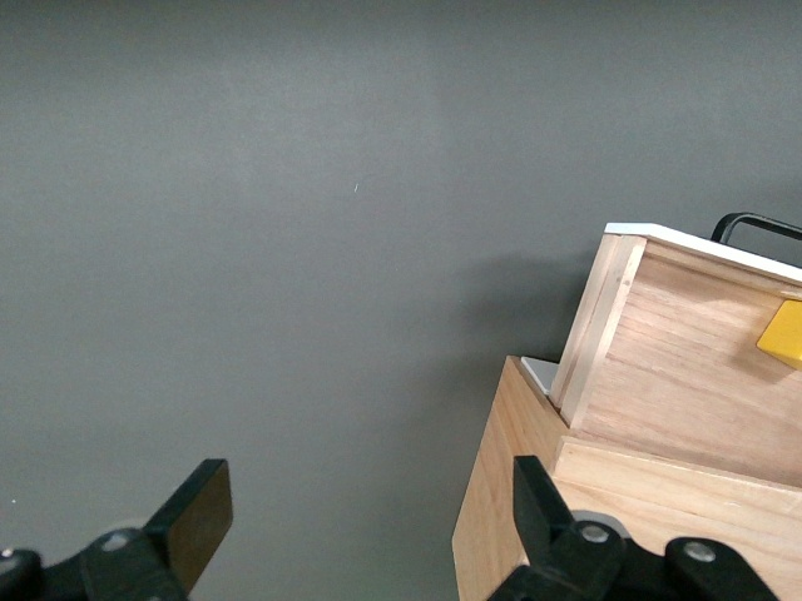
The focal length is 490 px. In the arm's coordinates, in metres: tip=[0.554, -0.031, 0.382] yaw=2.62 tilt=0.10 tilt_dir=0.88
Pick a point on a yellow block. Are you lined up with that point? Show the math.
Yellow block: at (781, 341)
Going straight down, the gripper lands at: (401, 296)
Error right in the image ≈ 0.324 m
Error up in the image ≈ -0.020 m
Image right, in the arm's axes = (cos(yaw), sin(yaw)) = (cos(2.62), sin(2.62)) = (-0.867, 0.498)
Image up, in the arm's axes = (-sin(yaw), cos(yaw)) = (-0.498, -0.867)
Move = error right * image right + error up * image up = 0.324 * (-0.867, 0.498) + (-0.020) * (-0.498, -0.867) = (-0.271, 0.179) m
New position = tip + move = (0.554, -0.031) + (-0.271, 0.179) = (0.283, 0.148) m
Length of the move = sqrt((-0.271)^2 + 0.179^2) = 0.325 m
Lined up (within 0.02 m)? 0.325 >= 0.02, so no
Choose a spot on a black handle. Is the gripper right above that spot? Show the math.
Black handle: at (724, 226)
Going straight down, the gripper lands at: (401, 296)
Error right in the image ≈ 0.262 m
Error up in the image ≈ 0.077 m
Image right, in the arm's axes = (cos(yaw), sin(yaw)) = (cos(2.62), sin(2.62)) = (-0.867, 0.498)
Image up, in the arm's axes = (-sin(yaw), cos(yaw)) = (-0.498, -0.867)
Move = error right * image right + error up * image up = 0.262 * (-0.867, 0.498) + 0.077 * (-0.498, -0.867) = (-0.266, 0.064) m
New position = tip + move = (0.554, -0.031) + (-0.266, 0.064) = (0.288, 0.033) m
Length of the move = sqrt((-0.266)^2 + 0.064^2) = 0.274 m
Lined up (within 0.02 m)? 0.274 >= 0.02, so no
